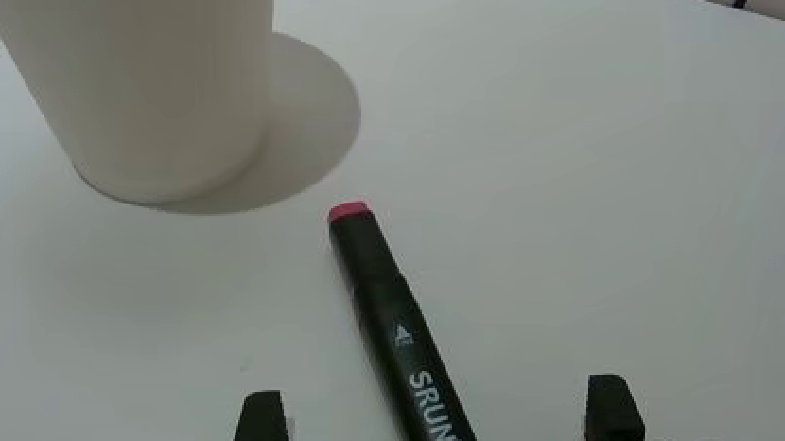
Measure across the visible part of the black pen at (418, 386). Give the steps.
Physical size ~ 1.5 cm
Opposite edges: (392, 398), (448, 374)
Size in pixels = sqrt((448 - 392)**2 + (398 - 374)**2) = 61 px
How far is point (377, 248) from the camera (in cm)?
20.7
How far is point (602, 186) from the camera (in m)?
0.251
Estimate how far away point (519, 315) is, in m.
0.217
